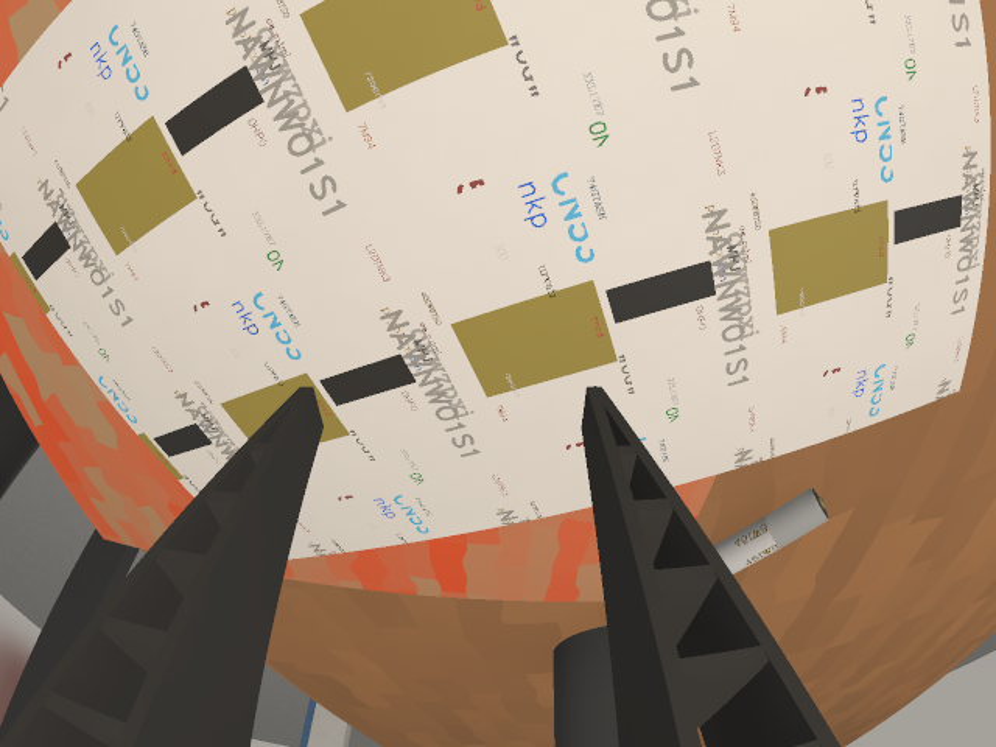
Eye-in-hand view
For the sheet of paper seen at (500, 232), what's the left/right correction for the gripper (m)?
Something like 0.011 m to the right.

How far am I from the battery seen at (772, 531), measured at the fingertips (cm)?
Distance is 13.8 cm.

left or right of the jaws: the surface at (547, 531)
It's right for the surface at (547, 531).

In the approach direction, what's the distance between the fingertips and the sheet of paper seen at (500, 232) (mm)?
About 32 mm, forward only.

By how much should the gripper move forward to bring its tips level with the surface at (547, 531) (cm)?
The surface at (547, 531) is 3.4 cm ahead.

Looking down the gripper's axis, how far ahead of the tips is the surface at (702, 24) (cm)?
That'd be 3.0 cm.

